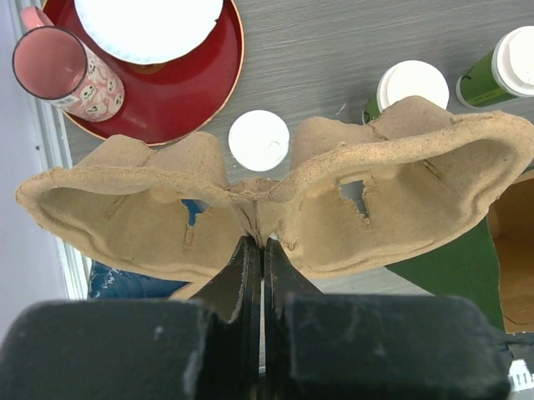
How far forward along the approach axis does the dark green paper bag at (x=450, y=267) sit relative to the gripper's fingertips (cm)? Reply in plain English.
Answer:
Around 7.0cm forward.
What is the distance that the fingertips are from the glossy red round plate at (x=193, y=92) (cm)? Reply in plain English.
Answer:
Approximately 41.4cm.
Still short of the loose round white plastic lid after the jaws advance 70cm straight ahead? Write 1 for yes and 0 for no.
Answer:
0
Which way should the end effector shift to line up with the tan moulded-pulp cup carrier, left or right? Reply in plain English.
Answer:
The answer is right.
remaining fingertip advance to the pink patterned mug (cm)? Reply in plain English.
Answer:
Approximately 28.5cm.
